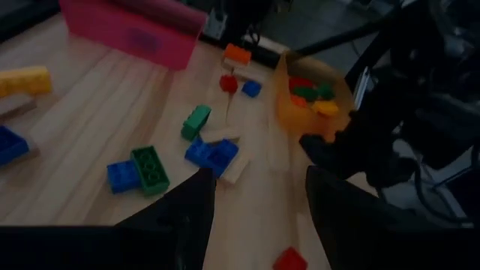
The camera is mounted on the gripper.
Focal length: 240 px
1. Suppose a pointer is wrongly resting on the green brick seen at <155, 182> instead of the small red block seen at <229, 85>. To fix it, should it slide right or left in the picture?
right
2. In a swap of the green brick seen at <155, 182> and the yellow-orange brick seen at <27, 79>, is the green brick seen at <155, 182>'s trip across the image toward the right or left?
left
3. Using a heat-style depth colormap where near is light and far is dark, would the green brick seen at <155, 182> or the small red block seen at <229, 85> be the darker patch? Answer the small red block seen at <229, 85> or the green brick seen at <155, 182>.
the small red block
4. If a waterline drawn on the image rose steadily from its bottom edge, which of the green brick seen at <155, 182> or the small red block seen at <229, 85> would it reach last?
the small red block
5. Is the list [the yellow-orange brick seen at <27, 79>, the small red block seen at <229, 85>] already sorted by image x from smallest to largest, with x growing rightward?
yes
